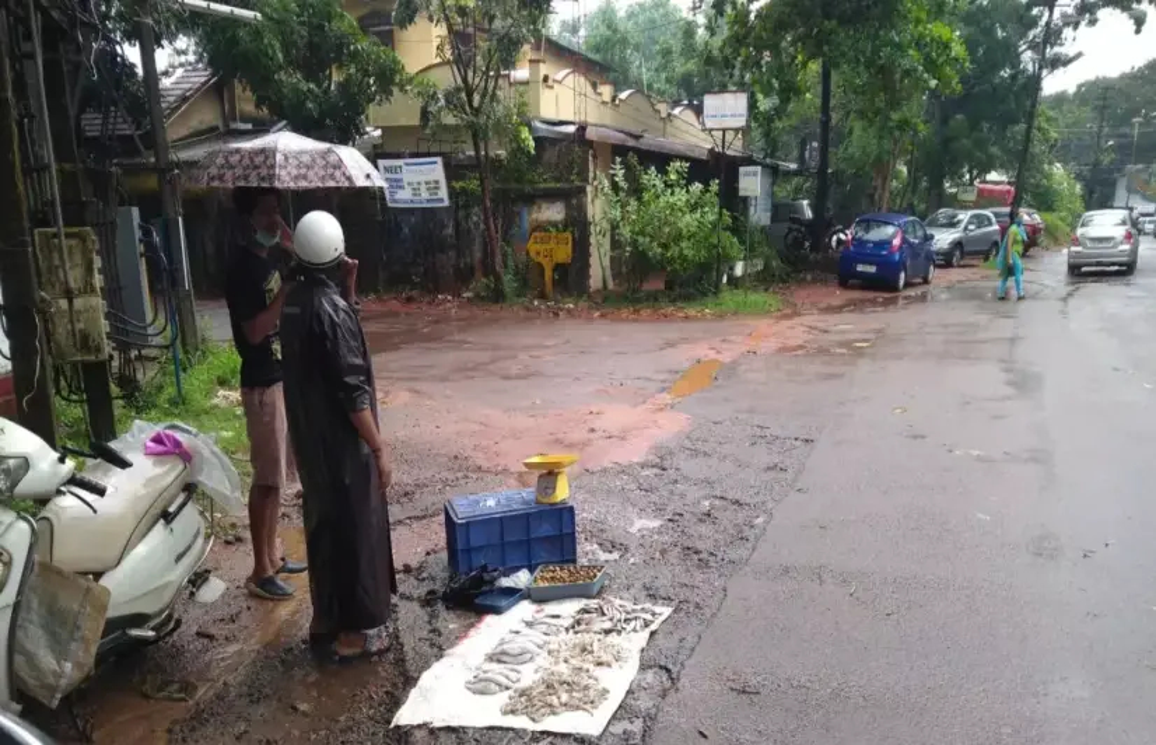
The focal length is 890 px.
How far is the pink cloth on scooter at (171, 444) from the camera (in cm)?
370.5
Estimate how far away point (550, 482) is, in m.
4.648
